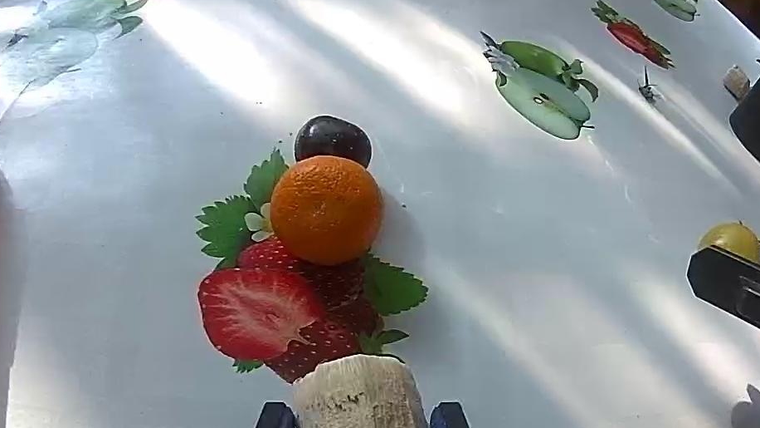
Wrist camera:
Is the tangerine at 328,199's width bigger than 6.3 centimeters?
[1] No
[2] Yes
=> [1] No
